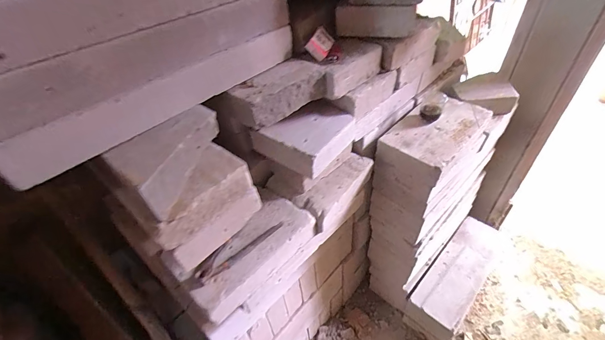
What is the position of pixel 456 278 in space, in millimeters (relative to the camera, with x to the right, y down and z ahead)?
(656, 462, 1286)

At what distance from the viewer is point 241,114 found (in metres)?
0.651

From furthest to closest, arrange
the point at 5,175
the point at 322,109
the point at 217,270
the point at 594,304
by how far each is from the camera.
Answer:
the point at 594,304 > the point at 322,109 > the point at 217,270 > the point at 5,175

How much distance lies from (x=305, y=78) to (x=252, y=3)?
0.613 ft

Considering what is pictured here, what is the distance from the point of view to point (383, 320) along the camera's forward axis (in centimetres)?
139.4

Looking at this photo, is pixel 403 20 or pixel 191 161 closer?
pixel 191 161

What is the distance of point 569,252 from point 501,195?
1.742ft

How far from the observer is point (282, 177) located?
0.790 metres

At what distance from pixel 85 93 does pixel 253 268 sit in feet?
1.435

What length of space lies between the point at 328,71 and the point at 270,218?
0.372 meters

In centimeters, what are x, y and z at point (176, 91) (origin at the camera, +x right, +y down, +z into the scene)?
(-24.6, -15.4, 58.7)

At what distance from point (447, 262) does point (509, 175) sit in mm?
482

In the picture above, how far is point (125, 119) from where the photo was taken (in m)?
0.506

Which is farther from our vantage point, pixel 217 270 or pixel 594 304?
pixel 594 304

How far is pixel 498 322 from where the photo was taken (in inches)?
52.90

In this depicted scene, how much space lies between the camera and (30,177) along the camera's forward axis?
44.2 cm

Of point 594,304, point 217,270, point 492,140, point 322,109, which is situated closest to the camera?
point 217,270

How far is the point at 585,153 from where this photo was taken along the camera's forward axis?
199.9 cm

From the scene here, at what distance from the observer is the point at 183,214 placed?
49.7 centimetres

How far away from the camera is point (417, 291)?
4.264 ft

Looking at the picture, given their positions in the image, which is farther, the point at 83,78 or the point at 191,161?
the point at 191,161

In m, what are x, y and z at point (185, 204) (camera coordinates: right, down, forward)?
(-0.196, 0.057, 0.506)

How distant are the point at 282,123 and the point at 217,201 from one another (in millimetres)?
286
